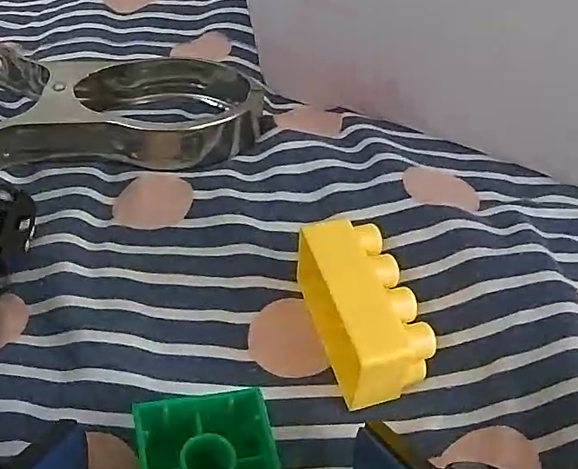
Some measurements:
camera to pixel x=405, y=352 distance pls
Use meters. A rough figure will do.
~0.15 meters.

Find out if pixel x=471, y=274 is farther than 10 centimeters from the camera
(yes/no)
Yes.

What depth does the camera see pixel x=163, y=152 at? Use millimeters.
~221 millimeters.

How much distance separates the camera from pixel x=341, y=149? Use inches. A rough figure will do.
~9 inches.

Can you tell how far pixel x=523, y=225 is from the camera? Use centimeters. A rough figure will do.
~19 centimeters.

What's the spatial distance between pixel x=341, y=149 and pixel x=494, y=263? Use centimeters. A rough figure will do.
~7 centimeters.

